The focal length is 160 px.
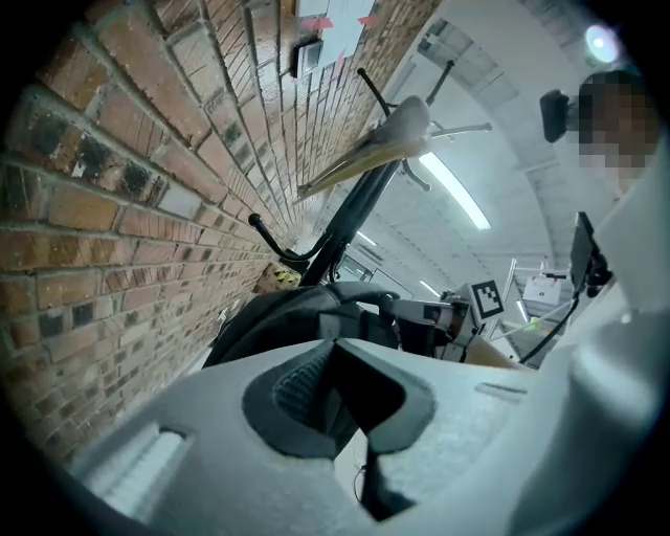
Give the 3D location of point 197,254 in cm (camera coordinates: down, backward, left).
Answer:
(-3.5, -38.6, 41.2)

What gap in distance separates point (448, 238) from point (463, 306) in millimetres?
3282

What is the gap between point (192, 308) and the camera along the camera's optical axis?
0.502m

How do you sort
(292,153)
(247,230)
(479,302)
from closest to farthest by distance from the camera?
(479,302) → (292,153) → (247,230)

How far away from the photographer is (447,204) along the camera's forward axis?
203.1 cm

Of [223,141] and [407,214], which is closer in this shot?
[223,141]

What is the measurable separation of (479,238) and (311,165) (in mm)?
2844

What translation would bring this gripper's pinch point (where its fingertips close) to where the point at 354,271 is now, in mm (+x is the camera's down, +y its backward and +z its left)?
(93, -4392, -554)

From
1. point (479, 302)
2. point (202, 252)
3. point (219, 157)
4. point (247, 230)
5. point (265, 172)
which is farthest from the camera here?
point (247, 230)

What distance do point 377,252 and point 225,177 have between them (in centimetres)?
451.0

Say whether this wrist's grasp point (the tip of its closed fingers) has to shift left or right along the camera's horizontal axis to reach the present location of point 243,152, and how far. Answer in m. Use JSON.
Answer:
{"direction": "left", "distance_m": 0.235}

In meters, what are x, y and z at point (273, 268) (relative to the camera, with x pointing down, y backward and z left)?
(0.021, -1.659, 0.667)

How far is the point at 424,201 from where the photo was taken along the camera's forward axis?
2.311 meters

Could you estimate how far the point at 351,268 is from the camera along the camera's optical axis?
4.499 m

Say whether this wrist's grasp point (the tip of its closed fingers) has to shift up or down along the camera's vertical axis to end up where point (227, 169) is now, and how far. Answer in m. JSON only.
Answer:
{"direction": "up", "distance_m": 0.289}

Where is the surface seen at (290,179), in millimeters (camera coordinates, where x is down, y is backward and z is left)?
(-439, -720, 222)

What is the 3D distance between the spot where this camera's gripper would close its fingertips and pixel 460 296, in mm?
216

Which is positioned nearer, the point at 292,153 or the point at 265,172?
the point at 265,172

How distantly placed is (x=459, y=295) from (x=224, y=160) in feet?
1.760

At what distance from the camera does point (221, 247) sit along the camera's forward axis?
0.509m

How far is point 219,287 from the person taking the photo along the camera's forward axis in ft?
2.253

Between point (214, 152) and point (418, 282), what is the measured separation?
5.254 m

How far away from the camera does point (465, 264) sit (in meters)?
2.964

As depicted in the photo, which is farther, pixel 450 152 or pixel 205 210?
pixel 450 152

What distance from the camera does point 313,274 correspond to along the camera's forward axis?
274 millimetres

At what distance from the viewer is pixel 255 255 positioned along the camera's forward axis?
1029 mm

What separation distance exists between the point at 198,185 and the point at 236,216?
237 mm
